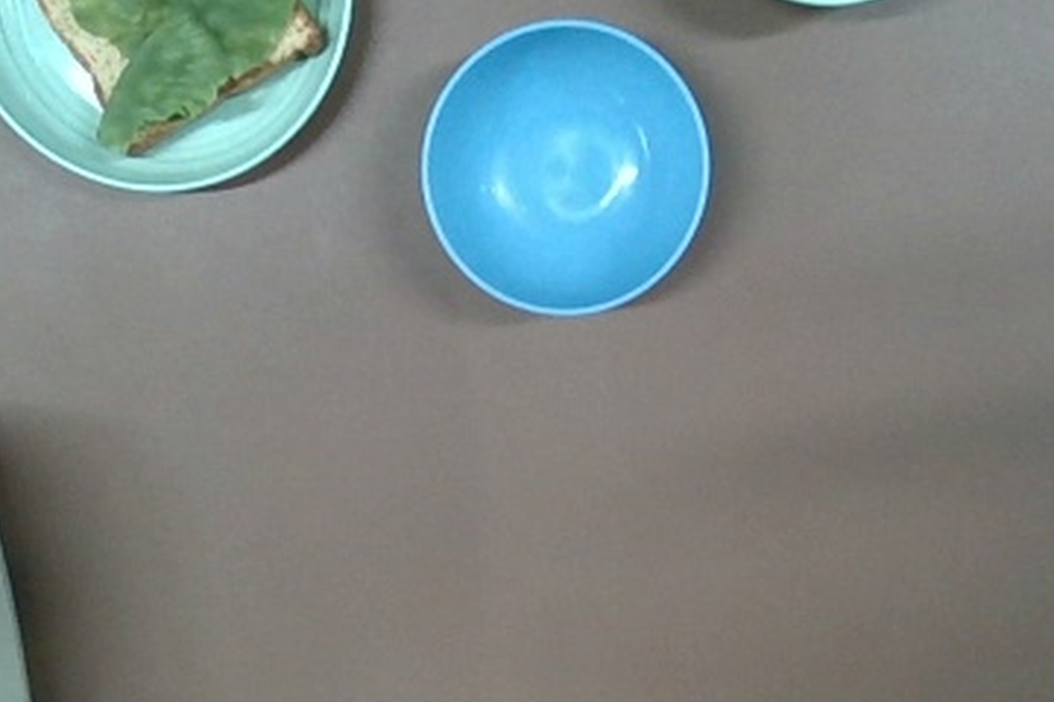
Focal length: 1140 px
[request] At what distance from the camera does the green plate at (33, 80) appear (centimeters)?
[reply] Close to 56.4 cm.
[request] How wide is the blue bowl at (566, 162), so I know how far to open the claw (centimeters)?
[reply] About 13.7 cm across.
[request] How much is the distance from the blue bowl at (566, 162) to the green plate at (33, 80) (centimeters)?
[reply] The distance is about 27.0 cm.
